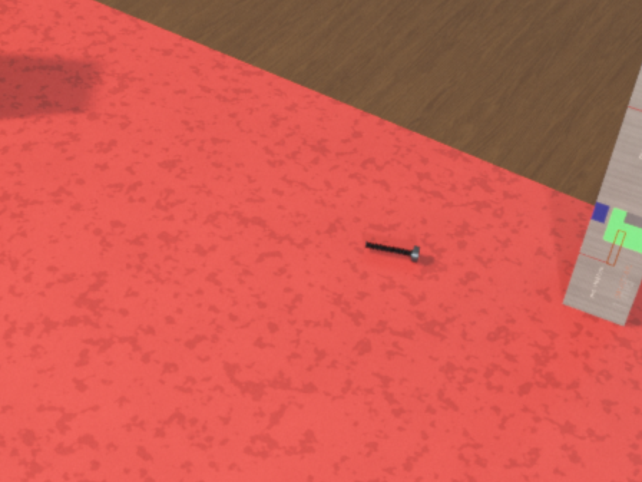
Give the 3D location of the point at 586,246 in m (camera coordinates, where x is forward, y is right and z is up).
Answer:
(0.765, 0.165, -0.003)

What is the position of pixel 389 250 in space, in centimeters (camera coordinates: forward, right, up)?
(81.3, 4.5, -0.6)

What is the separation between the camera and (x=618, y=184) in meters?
0.730

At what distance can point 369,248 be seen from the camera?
0.815m

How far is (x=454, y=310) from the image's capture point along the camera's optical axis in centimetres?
78.5

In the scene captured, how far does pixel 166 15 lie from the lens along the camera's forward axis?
2744 millimetres

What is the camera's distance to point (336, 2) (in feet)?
9.389

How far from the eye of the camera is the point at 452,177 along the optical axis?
891mm

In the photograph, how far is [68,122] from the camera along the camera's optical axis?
35.15 inches

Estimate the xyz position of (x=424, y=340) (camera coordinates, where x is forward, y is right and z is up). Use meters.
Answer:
(0.762, 0.065, -0.062)

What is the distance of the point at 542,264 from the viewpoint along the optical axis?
2.718 feet

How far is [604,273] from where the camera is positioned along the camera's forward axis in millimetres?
772
